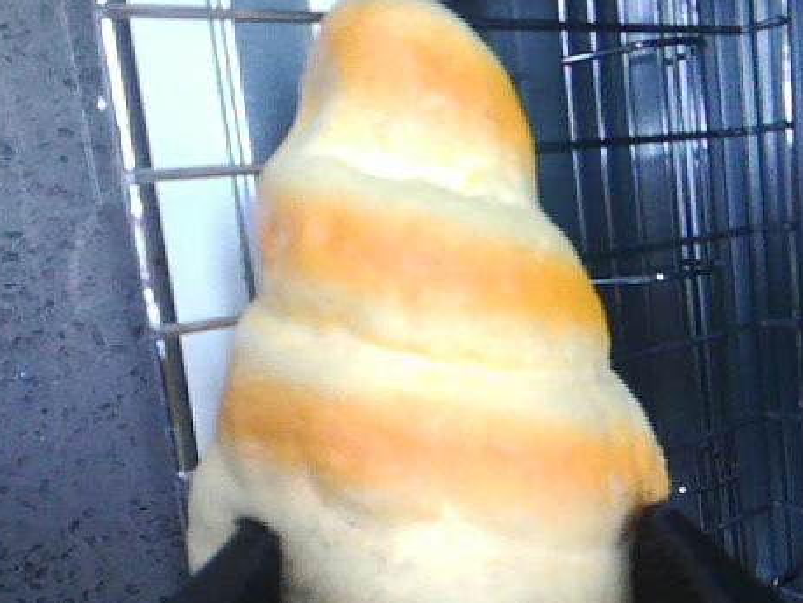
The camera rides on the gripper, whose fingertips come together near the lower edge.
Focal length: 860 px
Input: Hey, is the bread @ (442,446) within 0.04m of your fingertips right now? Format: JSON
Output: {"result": true}
